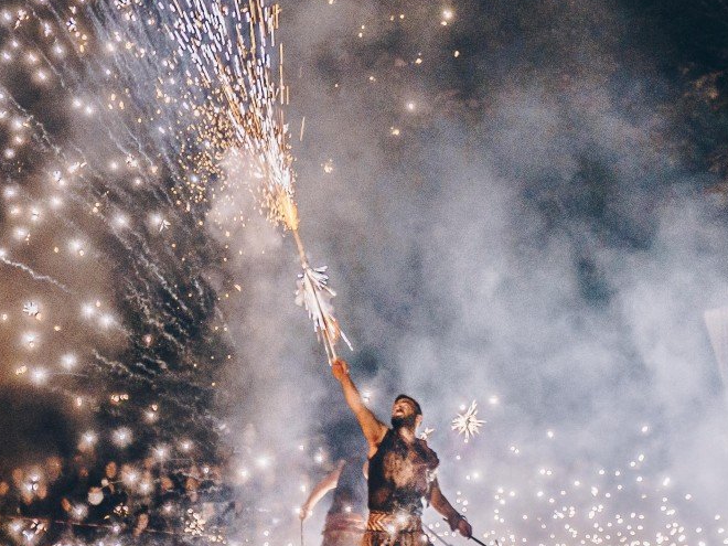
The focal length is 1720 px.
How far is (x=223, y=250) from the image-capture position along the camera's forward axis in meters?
19.0

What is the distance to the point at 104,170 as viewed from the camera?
1794 centimetres

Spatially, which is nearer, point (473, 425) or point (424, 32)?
point (473, 425)

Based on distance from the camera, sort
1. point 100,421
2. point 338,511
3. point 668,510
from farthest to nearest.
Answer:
point 100,421
point 668,510
point 338,511

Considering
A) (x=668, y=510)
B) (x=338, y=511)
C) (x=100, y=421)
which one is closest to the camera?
(x=338, y=511)

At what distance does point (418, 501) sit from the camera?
1092 centimetres

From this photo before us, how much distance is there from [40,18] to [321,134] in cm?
301

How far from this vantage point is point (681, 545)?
15589 millimetres

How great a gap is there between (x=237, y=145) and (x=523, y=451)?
4.16 meters

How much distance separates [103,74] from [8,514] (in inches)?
218

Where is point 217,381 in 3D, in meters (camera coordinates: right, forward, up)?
(-1.63, 19.75, -1.22)

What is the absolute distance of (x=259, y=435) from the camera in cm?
1934

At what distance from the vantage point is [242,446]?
1916cm

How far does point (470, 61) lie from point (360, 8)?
4.67 ft

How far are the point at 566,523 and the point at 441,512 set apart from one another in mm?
5231

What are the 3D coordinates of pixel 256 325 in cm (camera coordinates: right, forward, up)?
(-119, 1954, -59)

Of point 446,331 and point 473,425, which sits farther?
point 446,331

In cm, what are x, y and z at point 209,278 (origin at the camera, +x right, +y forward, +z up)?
(-169, 1922, -6)

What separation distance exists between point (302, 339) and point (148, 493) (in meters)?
2.49

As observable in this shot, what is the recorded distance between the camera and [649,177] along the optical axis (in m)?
18.6

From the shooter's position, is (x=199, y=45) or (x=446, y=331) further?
(x=446, y=331)

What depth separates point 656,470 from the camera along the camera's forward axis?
1692 centimetres

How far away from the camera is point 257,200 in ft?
57.6
